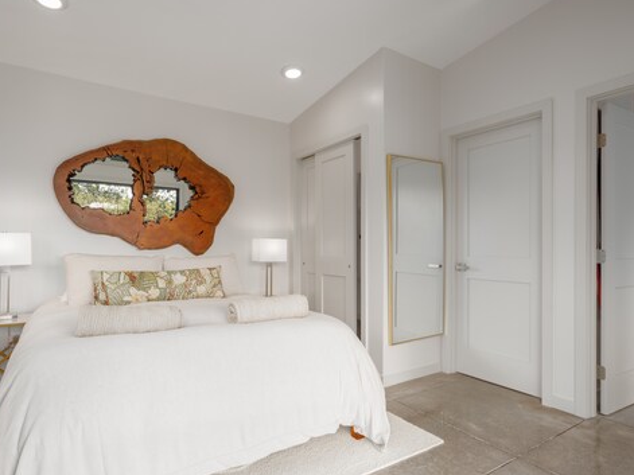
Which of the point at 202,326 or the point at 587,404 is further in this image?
the point at 587,404

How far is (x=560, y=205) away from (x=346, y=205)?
5.43 ft

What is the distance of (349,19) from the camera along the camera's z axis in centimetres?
290

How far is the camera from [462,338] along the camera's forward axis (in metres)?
3.54

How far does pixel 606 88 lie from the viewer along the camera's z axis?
8.47 ft

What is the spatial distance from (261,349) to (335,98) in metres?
2.59

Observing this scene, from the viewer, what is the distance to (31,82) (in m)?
3.21

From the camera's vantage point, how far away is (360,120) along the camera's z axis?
346 centimetres

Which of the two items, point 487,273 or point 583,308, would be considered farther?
point 487,273

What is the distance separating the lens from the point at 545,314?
9.38 ft

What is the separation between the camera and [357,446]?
7.34 ft

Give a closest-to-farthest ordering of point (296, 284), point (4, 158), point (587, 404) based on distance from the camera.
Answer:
point (587, 404), point (4, 158), point (296, 284)

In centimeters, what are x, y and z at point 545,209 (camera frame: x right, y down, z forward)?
(158, -19, 285)

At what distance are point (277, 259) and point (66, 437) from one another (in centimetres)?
252

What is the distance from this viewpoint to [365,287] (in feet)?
10.9

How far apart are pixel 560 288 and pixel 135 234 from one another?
333 cm

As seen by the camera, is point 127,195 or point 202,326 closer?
point 202,326

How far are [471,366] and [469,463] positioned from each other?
4.89 ft

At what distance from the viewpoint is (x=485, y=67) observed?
329 cm

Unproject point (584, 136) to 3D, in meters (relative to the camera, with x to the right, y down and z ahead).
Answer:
(1.72, -0.64, 2.66)

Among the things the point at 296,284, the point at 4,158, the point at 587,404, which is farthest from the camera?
the point at 296,284

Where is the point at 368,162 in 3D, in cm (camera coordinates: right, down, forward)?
(41, -60, 333)

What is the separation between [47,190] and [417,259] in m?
3.02
